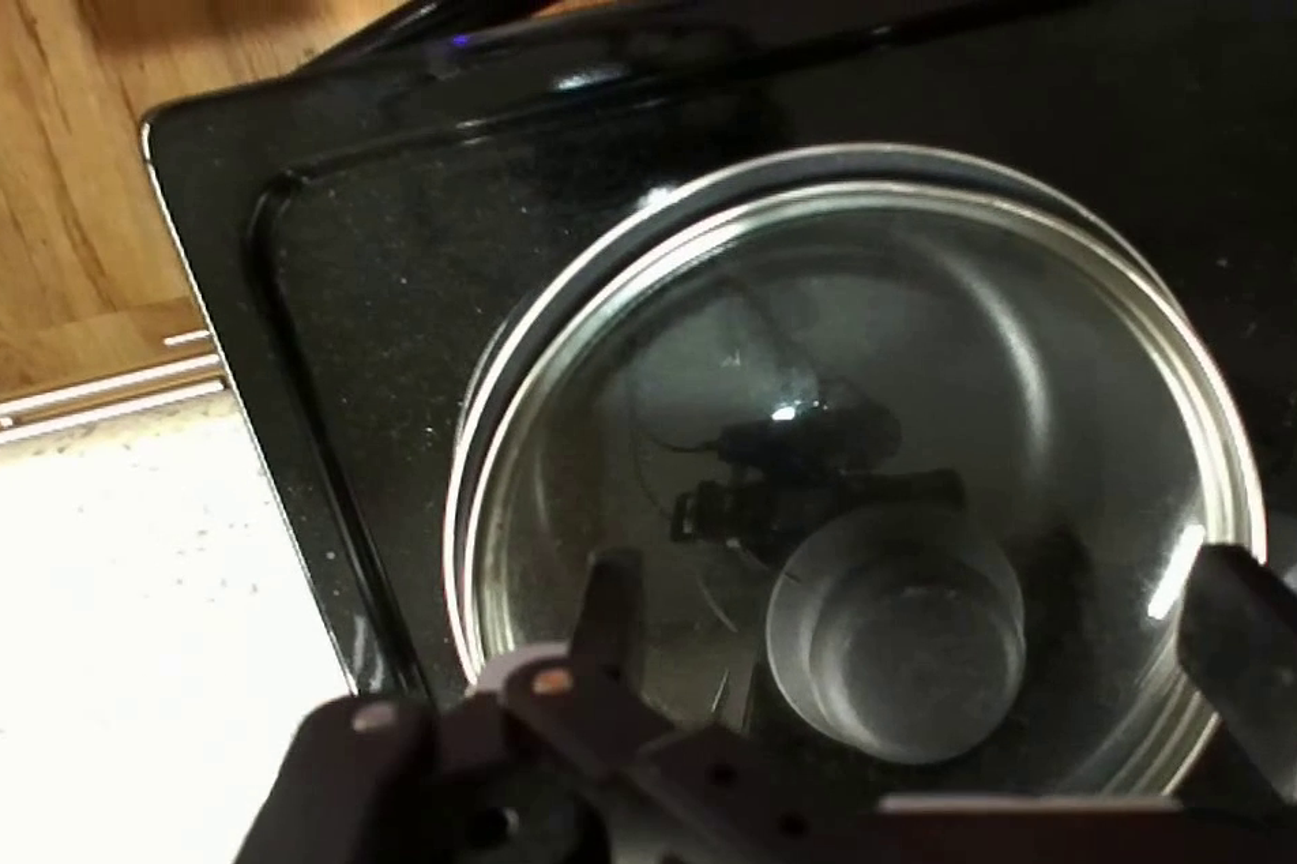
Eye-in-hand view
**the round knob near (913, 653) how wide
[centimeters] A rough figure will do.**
5

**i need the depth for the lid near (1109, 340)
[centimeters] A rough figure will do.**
26

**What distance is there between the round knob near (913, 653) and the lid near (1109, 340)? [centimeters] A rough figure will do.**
11

